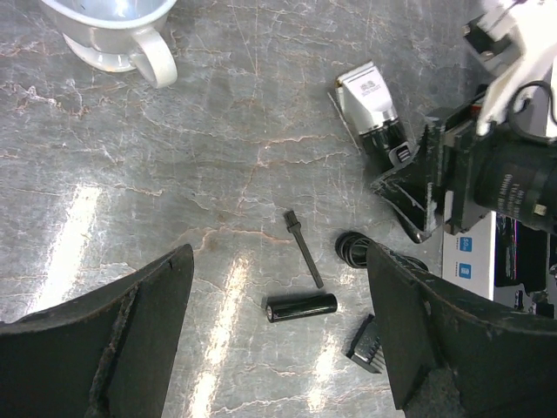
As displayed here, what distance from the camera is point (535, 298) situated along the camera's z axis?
0.389 meters

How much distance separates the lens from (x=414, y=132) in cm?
38.1

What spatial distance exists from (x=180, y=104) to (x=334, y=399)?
12.34 inches

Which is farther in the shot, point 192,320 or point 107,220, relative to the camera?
point 192,320

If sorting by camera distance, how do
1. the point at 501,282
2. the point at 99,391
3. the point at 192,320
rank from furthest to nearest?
the point at 501,282, the point at 192,320, the point at 99,391

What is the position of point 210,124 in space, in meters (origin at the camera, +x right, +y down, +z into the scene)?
(-0.062, -0.073, 0.289)

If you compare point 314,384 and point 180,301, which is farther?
point 314,384

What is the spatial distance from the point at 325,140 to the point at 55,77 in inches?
8.90

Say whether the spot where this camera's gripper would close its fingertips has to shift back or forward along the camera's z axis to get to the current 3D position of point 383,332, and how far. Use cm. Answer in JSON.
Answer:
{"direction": "back", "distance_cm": 2.4}

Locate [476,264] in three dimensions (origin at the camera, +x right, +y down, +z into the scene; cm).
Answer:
(20.4, 5.7, 35.6)

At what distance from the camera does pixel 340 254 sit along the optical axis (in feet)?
1.075

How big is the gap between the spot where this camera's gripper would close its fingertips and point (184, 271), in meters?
0.041

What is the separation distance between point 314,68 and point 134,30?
188 mm

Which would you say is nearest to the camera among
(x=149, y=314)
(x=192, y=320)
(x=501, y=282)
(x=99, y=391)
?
(x=99, y=391)

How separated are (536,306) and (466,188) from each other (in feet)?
0.873

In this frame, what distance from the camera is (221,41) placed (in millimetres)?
292

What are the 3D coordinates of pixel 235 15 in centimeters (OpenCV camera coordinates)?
(-4.2, -17.1, 29.7)

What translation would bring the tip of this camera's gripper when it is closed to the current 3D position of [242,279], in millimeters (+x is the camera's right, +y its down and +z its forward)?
(-34, 42, 151)

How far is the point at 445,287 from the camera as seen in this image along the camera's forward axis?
0.096 meters

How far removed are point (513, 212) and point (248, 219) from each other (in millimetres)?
198

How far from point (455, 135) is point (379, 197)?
0.149 meters

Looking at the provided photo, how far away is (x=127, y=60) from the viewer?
0.254 metres

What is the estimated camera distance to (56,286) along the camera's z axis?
0.244m

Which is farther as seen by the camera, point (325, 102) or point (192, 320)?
point (325, 102)

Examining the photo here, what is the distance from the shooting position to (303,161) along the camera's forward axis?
32.4 centimetres

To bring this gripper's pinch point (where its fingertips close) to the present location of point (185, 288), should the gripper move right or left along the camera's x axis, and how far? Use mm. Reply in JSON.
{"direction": "left", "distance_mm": 38}

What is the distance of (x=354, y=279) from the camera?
34.8cm
